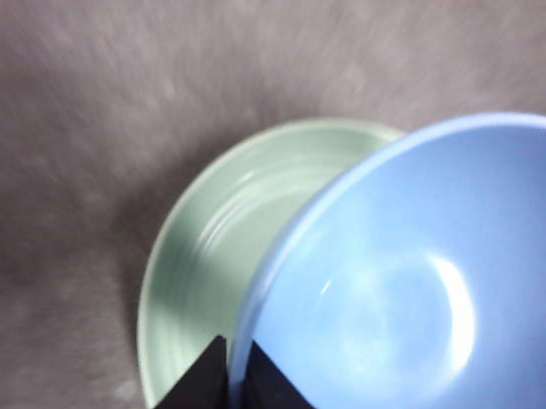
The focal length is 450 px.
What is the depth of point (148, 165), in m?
0.22
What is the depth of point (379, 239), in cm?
15.8
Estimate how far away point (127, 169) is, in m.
0.22
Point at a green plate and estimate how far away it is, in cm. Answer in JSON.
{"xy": [223, 223], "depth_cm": 21.8}
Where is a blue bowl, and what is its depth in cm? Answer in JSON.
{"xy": [396, 301], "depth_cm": 16.5}
